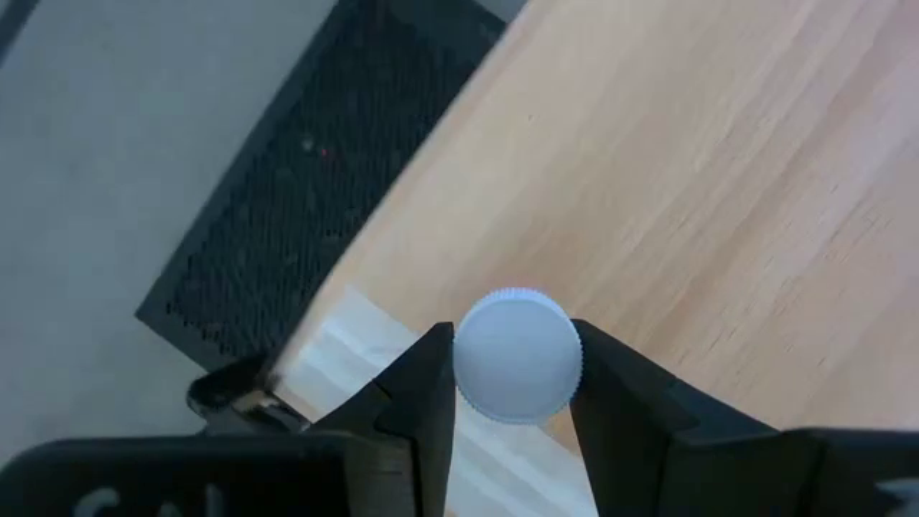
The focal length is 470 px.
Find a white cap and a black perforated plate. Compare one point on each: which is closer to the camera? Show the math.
White cap: at (519, 354), depth ~ 9.3 cm
Black perforated plate: at (397, 50), depth ~ 63.3 cm
Depths: 9.3 < 63.3
Closer: white cap
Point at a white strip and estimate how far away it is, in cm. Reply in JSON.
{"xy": [519, 476], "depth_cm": 16.5}
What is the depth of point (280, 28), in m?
1.146
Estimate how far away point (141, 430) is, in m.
1.179
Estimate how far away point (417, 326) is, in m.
0.168
